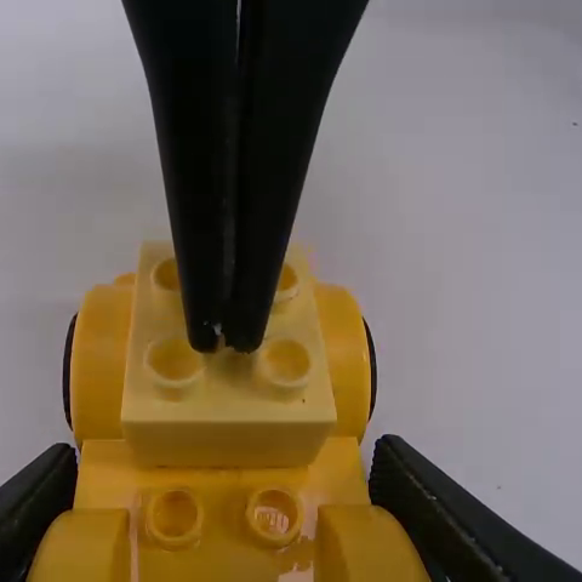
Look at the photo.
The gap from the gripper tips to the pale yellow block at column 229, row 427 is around 28 millimetres.
